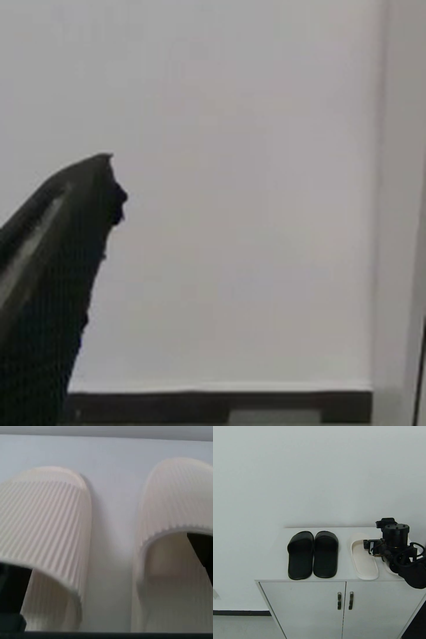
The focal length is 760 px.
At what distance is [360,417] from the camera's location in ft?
2.981

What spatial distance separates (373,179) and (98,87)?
0.812 feet

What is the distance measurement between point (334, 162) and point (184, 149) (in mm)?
132

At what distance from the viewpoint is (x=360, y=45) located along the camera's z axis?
584mm

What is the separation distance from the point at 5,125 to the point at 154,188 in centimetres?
13.5

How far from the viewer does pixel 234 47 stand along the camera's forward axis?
1.979ft

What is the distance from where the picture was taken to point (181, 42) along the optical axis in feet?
1.994

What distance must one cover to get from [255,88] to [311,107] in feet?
0.160

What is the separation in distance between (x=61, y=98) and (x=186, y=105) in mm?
103

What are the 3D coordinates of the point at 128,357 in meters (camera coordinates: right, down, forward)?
(-0.092, 0.163, 0.883)

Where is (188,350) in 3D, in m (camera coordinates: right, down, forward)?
(-0.024, 0.153, 0.864)

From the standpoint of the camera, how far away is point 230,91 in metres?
0.629

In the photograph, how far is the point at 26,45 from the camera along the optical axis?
0.628 m

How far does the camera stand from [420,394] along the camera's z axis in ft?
1.498

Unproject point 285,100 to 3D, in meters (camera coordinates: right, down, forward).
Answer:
(0.062, -0.094, 0.629)

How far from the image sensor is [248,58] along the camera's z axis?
60.7 centimetres

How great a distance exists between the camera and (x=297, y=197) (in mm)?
695

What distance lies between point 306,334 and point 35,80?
0.387 metres
